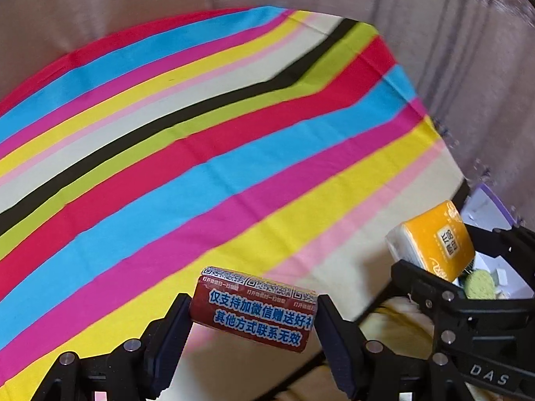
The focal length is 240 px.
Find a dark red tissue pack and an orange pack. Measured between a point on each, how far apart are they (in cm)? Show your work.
Dark red tissue pack: at (254, 309), depth ≈ 10.5 cm
Orange pack: at (434, 246), depth ≈ 11.7 cm
Gap across the image ≈ 11.5 cm
Depth gap = 11.7 - 10.5 = 1.2 cm
Distance = sqrt(gap across the image^2 + depth gap^2) = sqrt(11.5^2 + 1.2^2) = 11.6 cm
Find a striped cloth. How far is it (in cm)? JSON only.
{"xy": [163, 159], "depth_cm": 28.3}
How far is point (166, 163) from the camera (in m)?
0.279
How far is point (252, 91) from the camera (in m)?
0.378
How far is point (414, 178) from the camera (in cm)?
27.4
